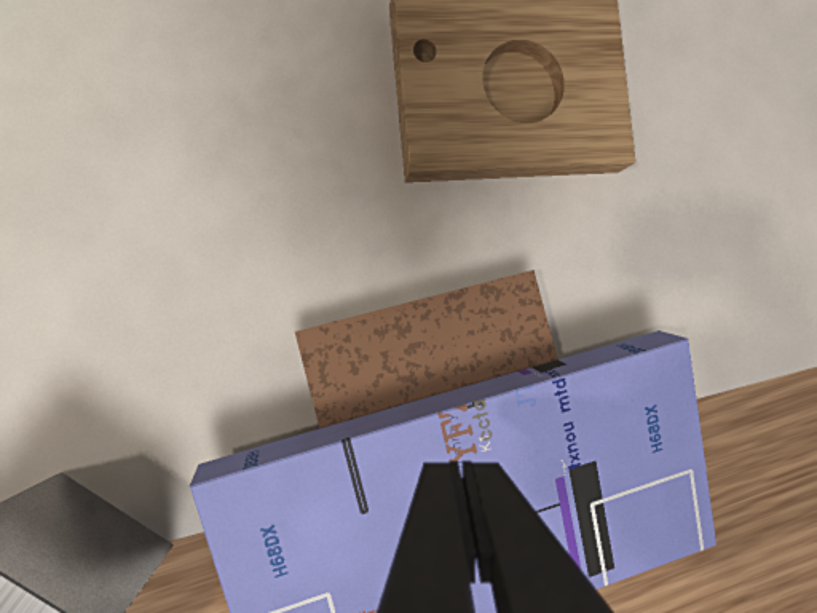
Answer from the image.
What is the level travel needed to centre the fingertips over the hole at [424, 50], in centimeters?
13.1 centimetres
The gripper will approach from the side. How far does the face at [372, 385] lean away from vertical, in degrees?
90°
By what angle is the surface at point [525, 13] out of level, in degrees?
0°
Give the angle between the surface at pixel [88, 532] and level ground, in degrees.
90°
